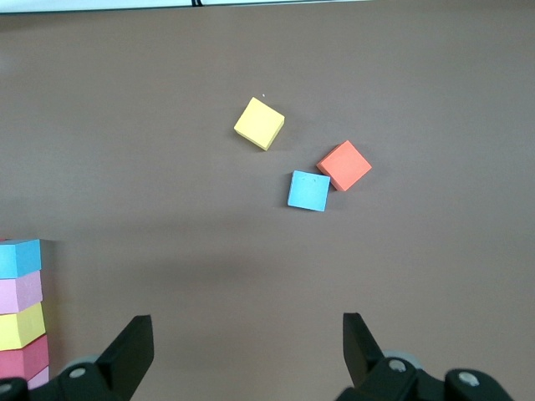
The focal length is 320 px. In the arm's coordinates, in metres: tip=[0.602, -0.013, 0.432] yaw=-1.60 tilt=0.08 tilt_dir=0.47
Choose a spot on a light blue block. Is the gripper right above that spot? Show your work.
Light blue block: at (309, 188)
Where the gripper would land: (271, 224)
Gap right in the picture ≈ 0.066 m
Gap up in the picture ≈ 0.065 m
Picture right, in the arm's axes = (cos(yaw), sin(yaw)) = (cos(-1.60), sin(-1.60)) = (-0.029, -1.000)
Picture up, in the arm's axes = (-sin(yaw), cos(yaw)) = (1.000, -0.029)
Move = gap right × picture right + gap up × picture up = 0.066 × (-0.029, -1.000) + 0.065 × (1.000, -0.029) = (0.063, -0.068) m
New position = tip + move = (0.602, -0.013) + (0.063, -0.068) = (0.665, -0.081) m
Length of the move = √(0.063² + (-0.068)²) = 0.093 m
Lined up (within 0.02 m)? 0.093 ≥ 0.02, so no
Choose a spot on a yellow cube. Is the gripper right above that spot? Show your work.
Yellow cube: at (259, 124)
Where the gripper would land: (271, 224)
Gap right in the picture ≈ -0.015 m
Gap up in the picture ≈ 0.170 m
Picture right, in the arm's axes = (cos(yaw), sin(yaw)) = (cos(-1.60), sin(-1.60)) = (-0.029, -1.000)
Picture up, in the arm's axes = (-sin(yaw), cos(yaw)) = (1.000, -0.029)
Move = gap right × picture right + gap up × picture up = -0.015 × (-0.029, -1.000) + 0.170 × (1.000, -0.029) = (0.170, 0.010) m
New position = tip + move = (0.602, -0.013) + (0.170, 0.010) = (0.772, -0.003) m
Length of the move = √(0.170² + 0.010²) = 0.170 m
Lined up (within 0.02 m)? 0.170 ≥ 0.02, so no
